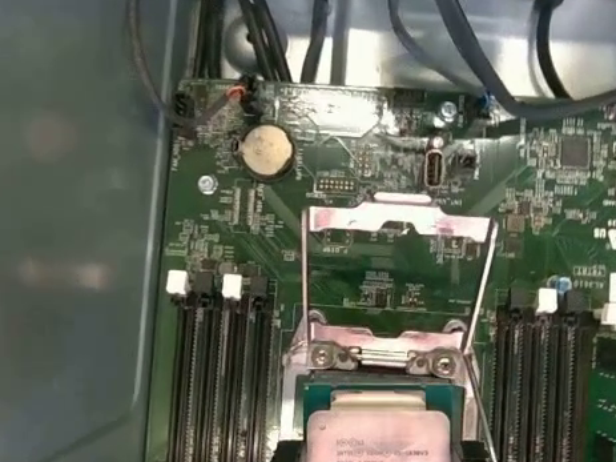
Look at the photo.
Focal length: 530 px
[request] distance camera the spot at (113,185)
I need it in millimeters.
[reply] 178
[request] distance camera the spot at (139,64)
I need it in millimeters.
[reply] 184
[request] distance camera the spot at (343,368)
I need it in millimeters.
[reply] 197
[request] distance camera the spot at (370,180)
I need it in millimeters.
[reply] 211
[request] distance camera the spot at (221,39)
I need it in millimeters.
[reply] 240
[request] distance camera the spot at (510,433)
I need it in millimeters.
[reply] 193
